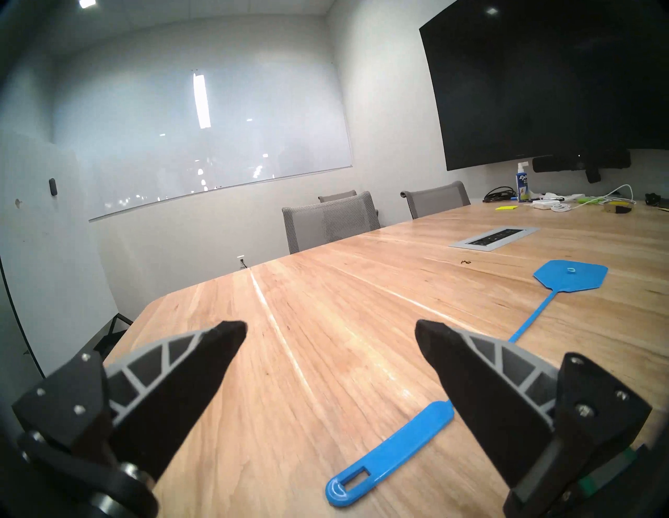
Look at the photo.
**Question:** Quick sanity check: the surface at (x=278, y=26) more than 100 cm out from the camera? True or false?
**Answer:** true

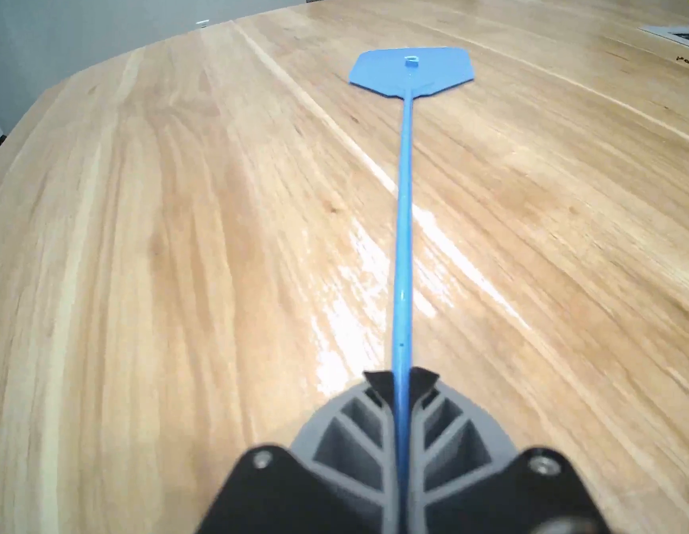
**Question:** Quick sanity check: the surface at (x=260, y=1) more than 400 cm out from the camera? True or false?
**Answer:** false

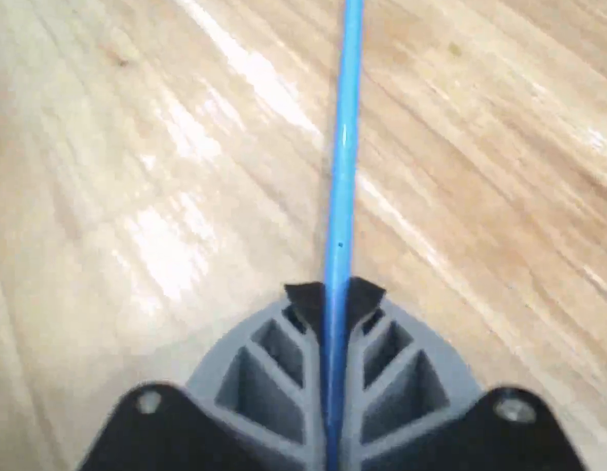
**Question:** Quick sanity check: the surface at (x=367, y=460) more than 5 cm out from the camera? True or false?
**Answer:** true

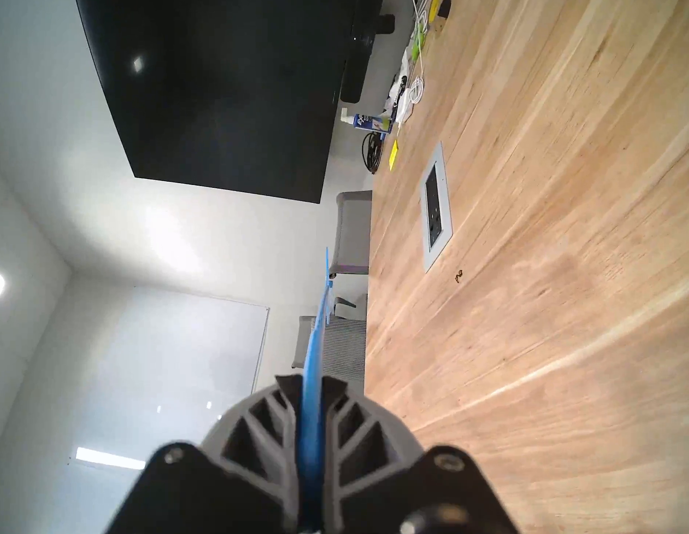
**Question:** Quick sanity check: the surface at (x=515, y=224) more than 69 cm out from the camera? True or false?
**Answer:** false

